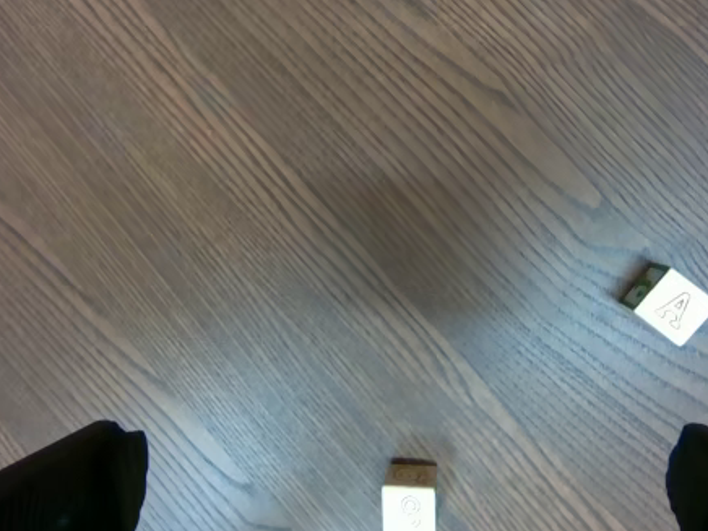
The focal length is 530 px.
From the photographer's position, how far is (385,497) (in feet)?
0.992

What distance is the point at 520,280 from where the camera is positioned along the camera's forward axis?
0.302 meters

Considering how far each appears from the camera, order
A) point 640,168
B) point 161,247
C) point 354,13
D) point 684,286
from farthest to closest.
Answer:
1. point 161,247
2. point 354,13
3. point 640,168
4. point 684,286

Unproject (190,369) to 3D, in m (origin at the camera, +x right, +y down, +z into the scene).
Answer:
(-0.107, 0.068, 0.353)

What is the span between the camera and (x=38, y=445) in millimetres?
385

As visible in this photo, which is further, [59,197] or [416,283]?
[59,197]

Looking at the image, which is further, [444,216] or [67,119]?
[67,119]

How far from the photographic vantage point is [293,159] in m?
0.325

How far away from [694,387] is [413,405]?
162 millimetres

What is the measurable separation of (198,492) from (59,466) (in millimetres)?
316

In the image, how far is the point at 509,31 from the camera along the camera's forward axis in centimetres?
29.2

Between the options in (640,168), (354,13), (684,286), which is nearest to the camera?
(684,286)

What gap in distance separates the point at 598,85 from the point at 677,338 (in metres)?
0.143

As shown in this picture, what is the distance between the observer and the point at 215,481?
357 mm

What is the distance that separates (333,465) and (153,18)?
0.999 ft

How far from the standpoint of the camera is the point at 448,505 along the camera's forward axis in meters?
0.324

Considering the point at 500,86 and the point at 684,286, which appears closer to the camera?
the point at 684,286

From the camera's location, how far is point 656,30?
275mm

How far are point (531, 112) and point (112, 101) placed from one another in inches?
10.33

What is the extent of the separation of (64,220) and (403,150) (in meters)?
0.232

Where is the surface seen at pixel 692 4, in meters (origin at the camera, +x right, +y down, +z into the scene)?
(0.182, -0.141, 0.271)

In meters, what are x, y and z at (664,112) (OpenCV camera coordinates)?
(0.171, -0.084, 0.278)

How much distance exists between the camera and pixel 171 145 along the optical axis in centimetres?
34.2
